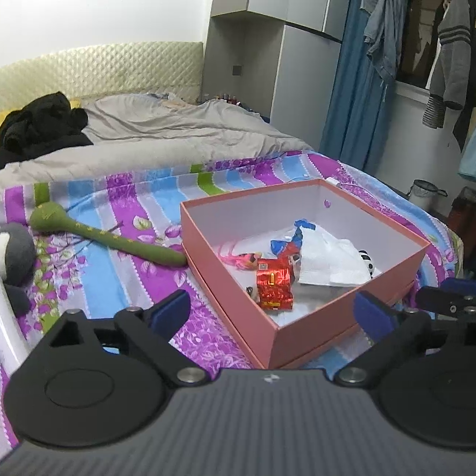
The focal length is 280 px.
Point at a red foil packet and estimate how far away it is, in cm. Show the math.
Position in the image: (274, 286)
Edges: (256, 282), (291, 281)
Size in pixels = √((291 - 256)² + (282 - 281)²) = 35 px
Physical size ≈ 5.8 cm
Depth = focal length × physical size / size in pixels = 280 × 5.8 / 35 = 46.4 cm
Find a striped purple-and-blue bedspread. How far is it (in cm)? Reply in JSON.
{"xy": [101, 264], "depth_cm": 45.7}
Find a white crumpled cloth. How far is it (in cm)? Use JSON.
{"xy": [332, 264], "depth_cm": 43.7}
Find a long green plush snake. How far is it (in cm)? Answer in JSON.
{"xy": [101, 238], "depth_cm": 49.0}
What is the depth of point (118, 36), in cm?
133.7
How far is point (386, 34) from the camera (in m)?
1.17
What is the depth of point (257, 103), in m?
2.11
